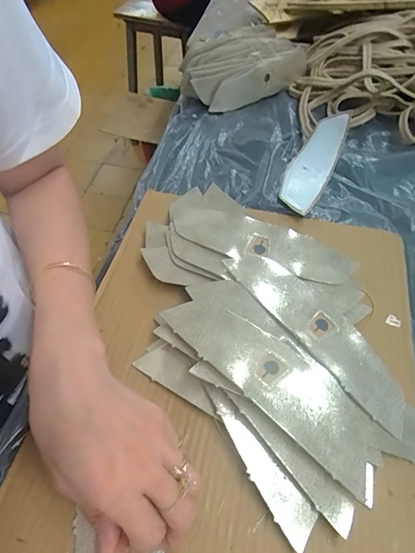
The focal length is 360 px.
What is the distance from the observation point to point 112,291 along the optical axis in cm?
34.5

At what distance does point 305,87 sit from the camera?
53.4cm

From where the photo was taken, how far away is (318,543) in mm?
229

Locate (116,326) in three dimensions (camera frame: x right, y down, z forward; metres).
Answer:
(-0.081, 0.044, 0.324)

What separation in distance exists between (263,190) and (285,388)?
0.804 feet

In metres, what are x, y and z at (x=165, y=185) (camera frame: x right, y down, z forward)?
(-0.050, -0.108, 0.438)

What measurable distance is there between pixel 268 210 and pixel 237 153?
0.375 feet

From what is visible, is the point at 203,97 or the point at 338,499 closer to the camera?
the point at 338,499

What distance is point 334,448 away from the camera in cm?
24.3

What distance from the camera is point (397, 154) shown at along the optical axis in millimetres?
471

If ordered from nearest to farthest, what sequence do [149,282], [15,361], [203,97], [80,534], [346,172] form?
[80,534] < [15,361] < [149,282] < [346,172] < [203,97]

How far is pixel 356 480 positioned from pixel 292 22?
2.291 ft

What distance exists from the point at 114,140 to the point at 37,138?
4.758 ft

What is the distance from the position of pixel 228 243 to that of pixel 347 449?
19.7cm

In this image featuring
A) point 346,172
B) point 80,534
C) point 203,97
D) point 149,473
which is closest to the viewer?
point 149,473

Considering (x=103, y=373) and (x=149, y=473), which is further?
(x=103, y=373)

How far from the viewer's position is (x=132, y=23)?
1.34 m

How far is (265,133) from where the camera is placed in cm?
50.0

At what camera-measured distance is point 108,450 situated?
20.5cm

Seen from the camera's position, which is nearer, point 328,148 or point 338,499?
point 338,499

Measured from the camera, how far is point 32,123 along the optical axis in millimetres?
276

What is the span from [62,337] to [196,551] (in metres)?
0.17

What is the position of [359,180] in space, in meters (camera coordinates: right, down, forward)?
(0.182, -0.115, 0.440)
